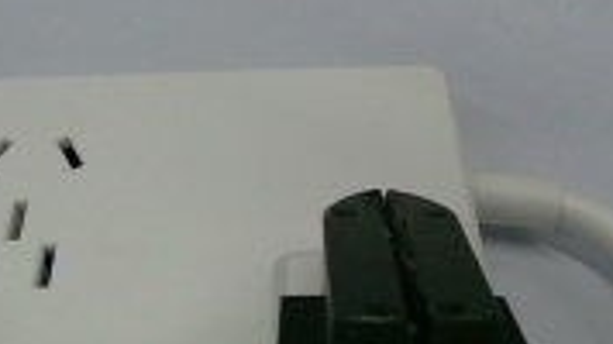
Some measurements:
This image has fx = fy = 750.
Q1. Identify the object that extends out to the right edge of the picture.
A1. a white power cable

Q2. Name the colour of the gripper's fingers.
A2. black

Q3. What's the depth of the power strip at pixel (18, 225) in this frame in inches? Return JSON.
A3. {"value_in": 5.0}

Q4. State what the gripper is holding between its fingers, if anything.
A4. nothing; the fingers are closed together

